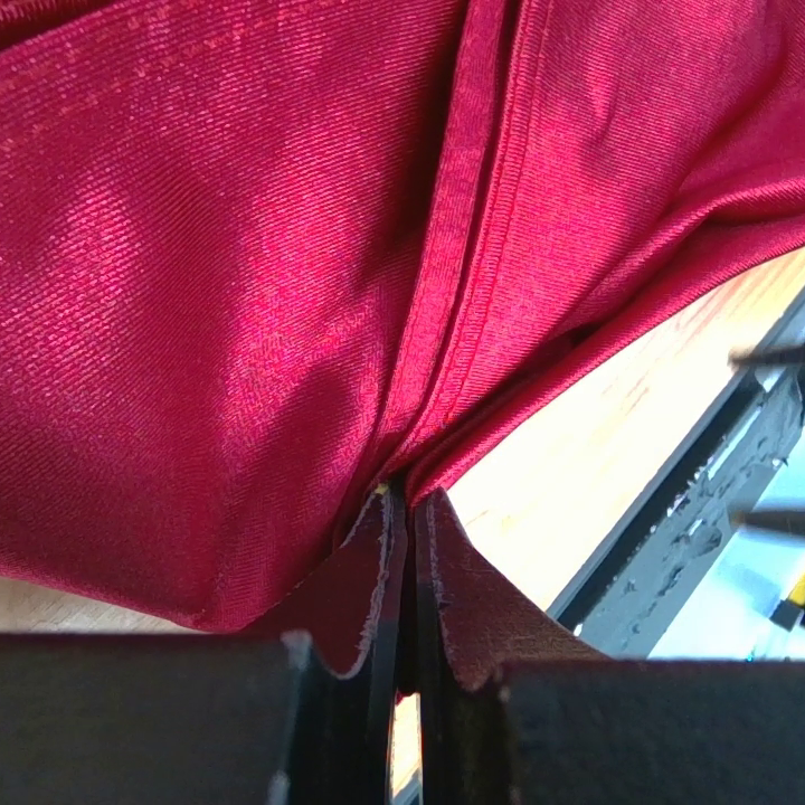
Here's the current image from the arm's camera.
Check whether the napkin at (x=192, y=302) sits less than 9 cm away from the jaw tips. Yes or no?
Yes
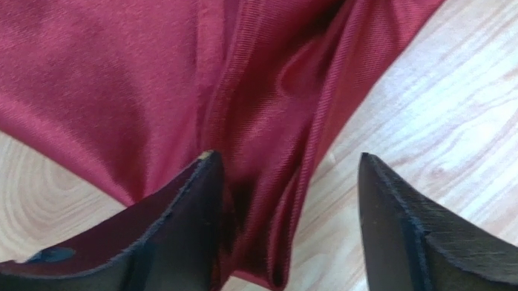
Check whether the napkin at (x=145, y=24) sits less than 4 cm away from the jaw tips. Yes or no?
No
